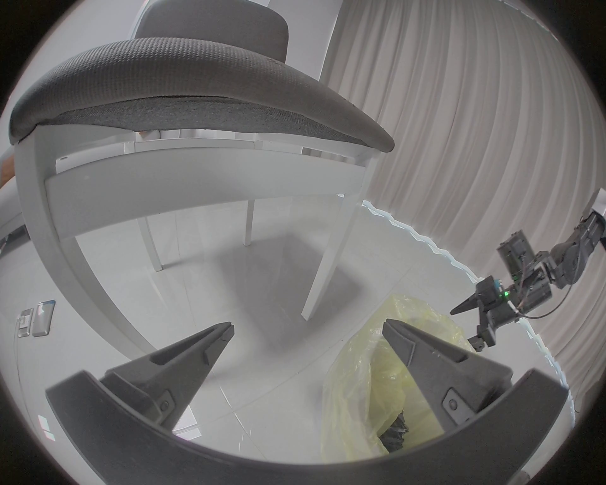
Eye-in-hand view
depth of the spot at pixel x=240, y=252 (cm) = 58.9
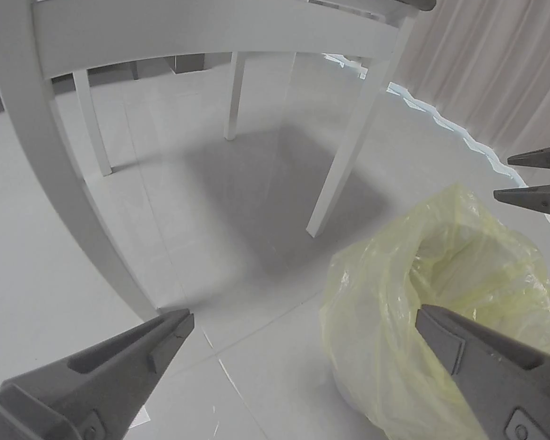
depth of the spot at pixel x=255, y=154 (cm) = 64.4
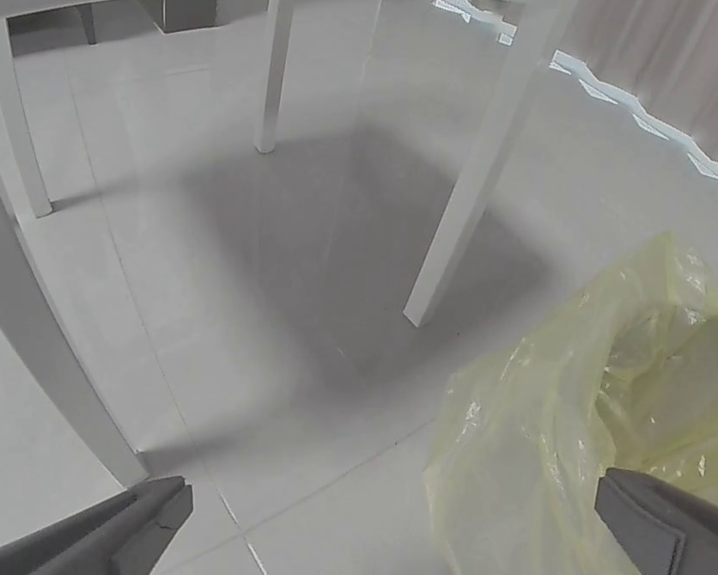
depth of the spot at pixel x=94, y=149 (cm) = 60.5
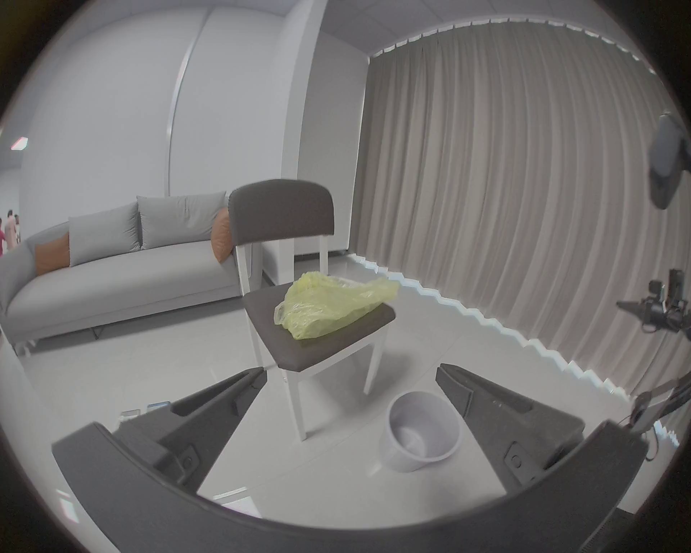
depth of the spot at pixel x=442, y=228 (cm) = 151.5
